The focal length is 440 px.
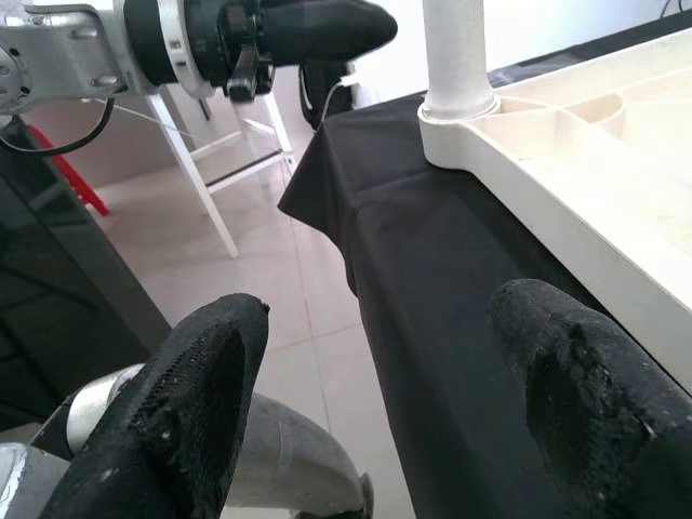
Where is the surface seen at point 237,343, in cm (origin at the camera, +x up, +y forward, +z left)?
(-1.7, 8.4, 2.1)

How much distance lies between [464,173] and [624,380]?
280 mm

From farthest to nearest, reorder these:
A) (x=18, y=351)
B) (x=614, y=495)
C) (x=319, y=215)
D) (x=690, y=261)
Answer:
(x=18, y=351)
(x=319, y=215)
(x=690, y=261)
(x=614, y=495)

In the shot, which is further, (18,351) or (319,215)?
(18,351)

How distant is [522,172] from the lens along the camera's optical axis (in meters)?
0.233

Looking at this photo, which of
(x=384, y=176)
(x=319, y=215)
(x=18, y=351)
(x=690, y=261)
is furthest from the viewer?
(x=18, y=351)

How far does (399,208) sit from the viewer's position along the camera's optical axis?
0.313 meters

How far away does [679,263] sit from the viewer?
0.186 m

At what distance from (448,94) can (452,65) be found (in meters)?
0.018

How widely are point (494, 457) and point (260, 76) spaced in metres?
0.207

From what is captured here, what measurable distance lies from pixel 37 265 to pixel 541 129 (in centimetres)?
98.7

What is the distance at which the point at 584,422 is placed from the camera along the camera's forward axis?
68mm

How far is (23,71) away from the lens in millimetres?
226

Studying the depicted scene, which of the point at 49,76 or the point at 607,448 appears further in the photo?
the point at 49,76

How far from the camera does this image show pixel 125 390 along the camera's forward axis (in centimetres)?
6.5

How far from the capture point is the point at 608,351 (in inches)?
2.65

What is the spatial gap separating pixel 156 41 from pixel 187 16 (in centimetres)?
2.1

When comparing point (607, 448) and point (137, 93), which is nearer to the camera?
point (607, 448)

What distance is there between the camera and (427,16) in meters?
0.255

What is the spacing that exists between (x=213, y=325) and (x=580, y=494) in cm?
6.7

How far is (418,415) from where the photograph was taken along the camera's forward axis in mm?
216

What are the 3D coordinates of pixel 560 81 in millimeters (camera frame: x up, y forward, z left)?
(125, 313, -154)

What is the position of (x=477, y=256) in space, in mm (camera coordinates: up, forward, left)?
(-1, 250, -75)
